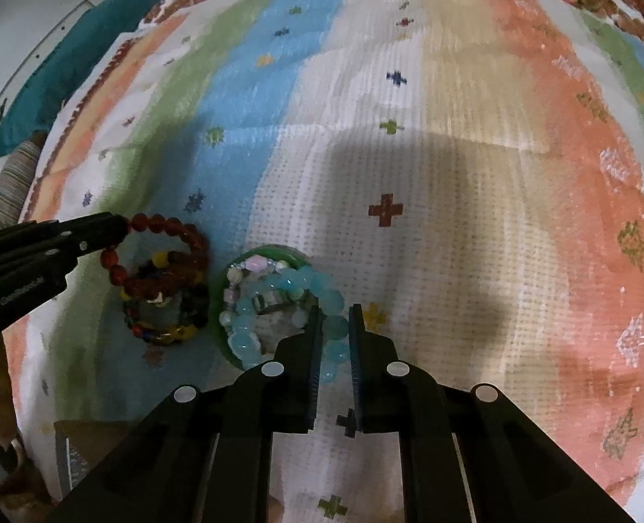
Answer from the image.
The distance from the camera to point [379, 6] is 22.8 cm.
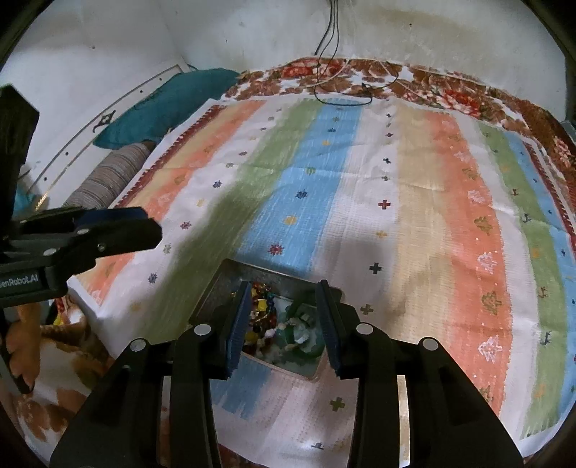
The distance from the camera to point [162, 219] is 40.9 cm.
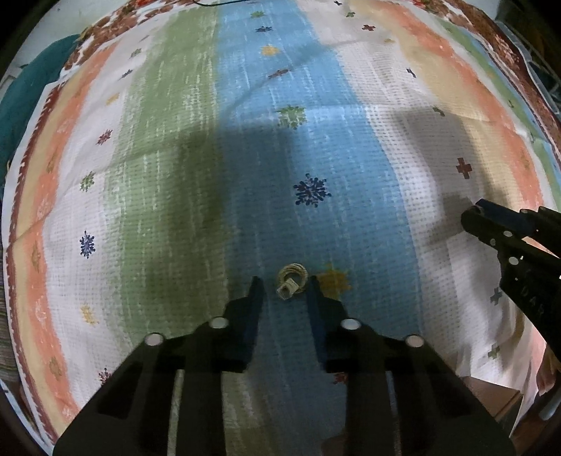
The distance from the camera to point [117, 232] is 12.5 cm.
